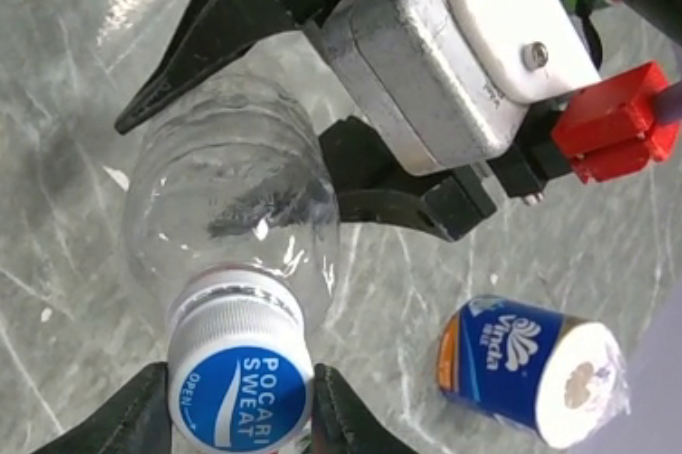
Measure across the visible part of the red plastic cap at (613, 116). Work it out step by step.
True size ≈ 2.0 cm
Edges: (600, 84), (636, 173)
Size in the image = √((636 − 600)² + (173 − 84)²) = 96 px
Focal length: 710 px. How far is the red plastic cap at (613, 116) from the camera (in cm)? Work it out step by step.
Depth = focal length × true size ÷ size in the image = 710 × 2.0 ÷ 96 = 14.8 cm
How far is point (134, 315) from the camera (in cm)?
43.5
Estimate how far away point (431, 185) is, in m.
0.211
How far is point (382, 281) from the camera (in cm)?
54.9
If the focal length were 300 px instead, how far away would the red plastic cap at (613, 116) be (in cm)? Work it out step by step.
Depth = focal length × true size ÷ size in the image = 300 × 2.0 ÷ 96 = 6.2 cm
